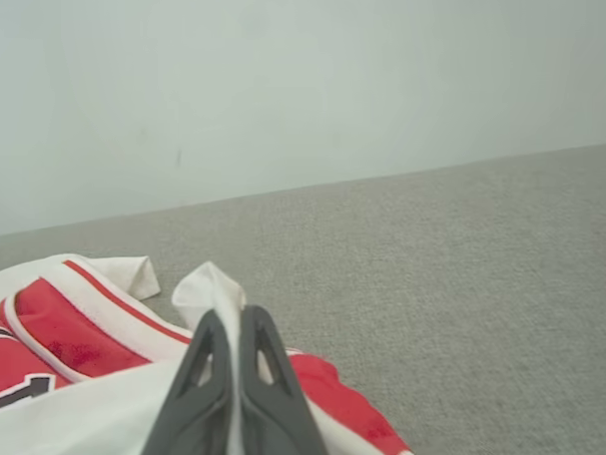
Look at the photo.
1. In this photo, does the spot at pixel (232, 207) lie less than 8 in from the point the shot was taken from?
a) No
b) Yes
a
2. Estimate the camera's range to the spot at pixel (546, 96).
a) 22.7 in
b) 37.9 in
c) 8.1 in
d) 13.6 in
a
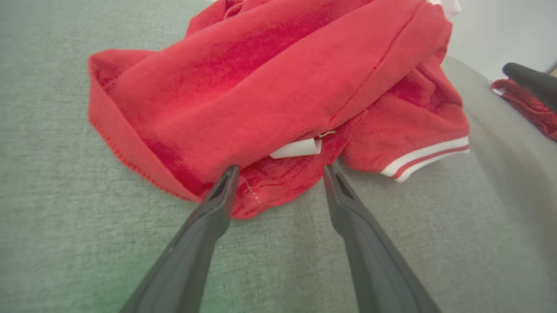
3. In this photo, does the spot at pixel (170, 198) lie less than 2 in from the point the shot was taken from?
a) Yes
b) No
b
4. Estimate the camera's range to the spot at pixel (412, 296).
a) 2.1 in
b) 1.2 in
a
